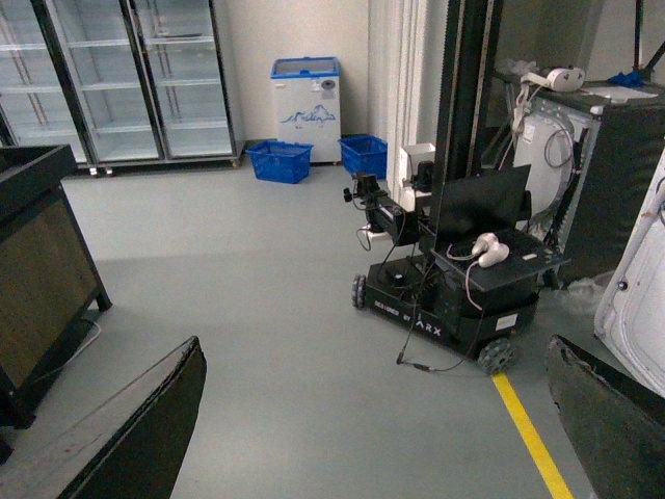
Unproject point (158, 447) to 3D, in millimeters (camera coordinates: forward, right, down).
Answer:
(80, -34, 38)

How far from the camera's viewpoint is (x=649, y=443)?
71 mm

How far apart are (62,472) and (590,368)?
9.7cm

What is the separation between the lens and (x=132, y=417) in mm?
73

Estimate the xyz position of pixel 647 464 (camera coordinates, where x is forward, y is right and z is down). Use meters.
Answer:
(0.071, 0.055, 0.036)

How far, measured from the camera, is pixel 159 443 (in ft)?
0.264

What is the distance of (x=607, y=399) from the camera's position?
79 mm

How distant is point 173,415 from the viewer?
0.084 m

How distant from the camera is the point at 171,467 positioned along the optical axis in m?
0.085

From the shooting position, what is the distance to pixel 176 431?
86 millimetres

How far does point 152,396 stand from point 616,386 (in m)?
0.089

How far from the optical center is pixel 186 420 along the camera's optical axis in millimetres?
90

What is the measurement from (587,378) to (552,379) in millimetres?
14

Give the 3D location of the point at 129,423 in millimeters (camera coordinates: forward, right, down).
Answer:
(72, -36, 29)

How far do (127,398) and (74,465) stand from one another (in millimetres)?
15

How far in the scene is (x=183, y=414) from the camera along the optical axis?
8.9 cm
